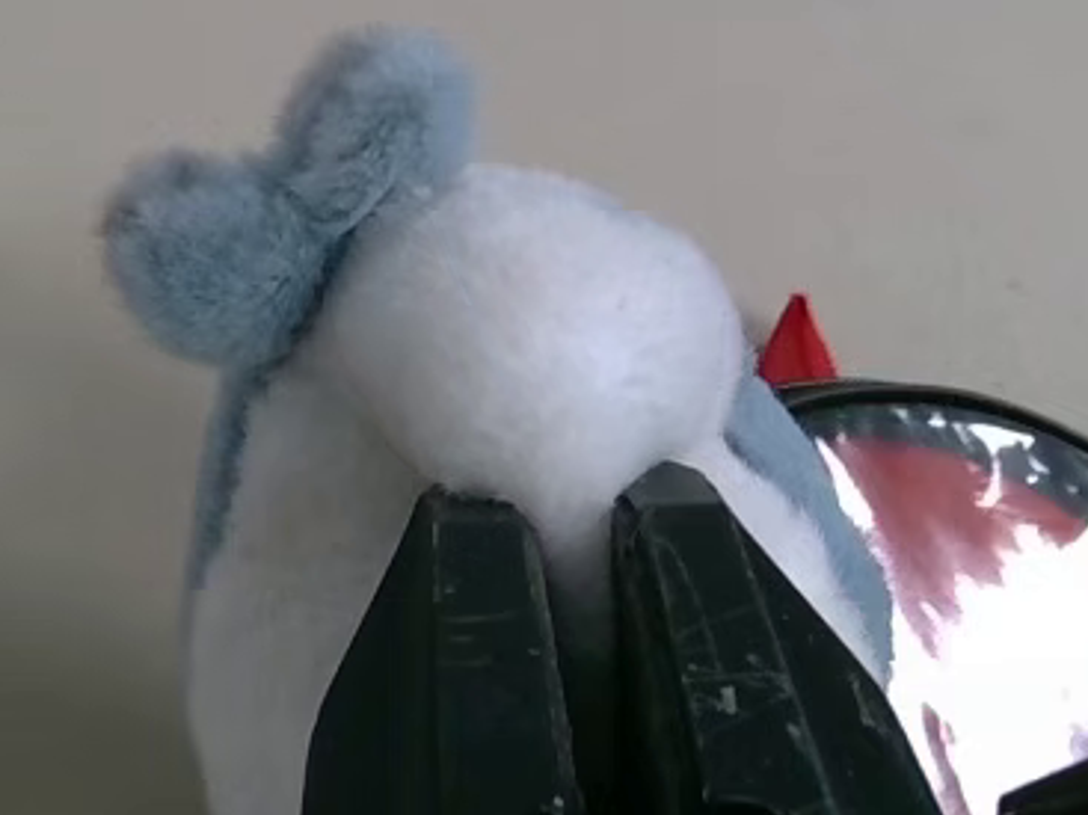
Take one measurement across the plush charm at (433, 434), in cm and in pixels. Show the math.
Actual size: about 5.4 cm
Edge pixels: (194, 541), (731, 303)
Size in the image = sqrt((731 - 194)^2 + (541 - 303)^2) = 587 px
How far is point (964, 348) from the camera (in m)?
0.275
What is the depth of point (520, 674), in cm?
6.7
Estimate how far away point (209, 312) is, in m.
0.103
